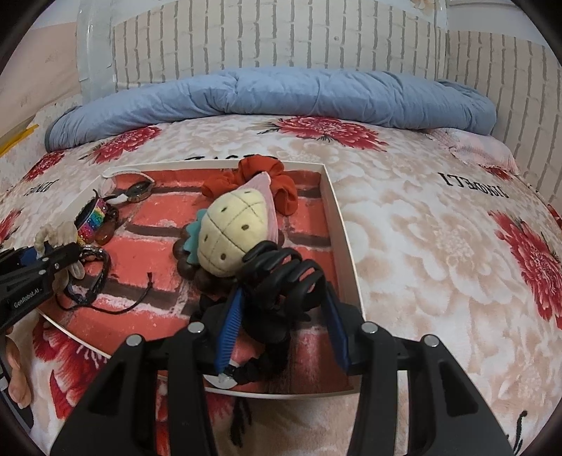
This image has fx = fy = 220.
[request] So how far away from us is the surface at <146, 148> in this picture? Use cm.
[reply] 39.6 cm.
[request] So how far away from us is the surface at <350, 156> in this picture? Use cm.
[reply] 33.7 cm.
[request] So how far away from us is the surface at <150, 267> in this picture? Use cm.
[reply] 16.4 cm.
[request] So how far away from us is the surface at <261, 370> in this picture? Use cm.
[reply] 10.5 cm.
[request] So how far away from us is the surface at <266, 393> in this picture? Use cm.
[reply] 10.1 cm.
[request] So how far away from us is the surface at <167, 206> in this picture? Use cm.
[reply] 23.2 cm.
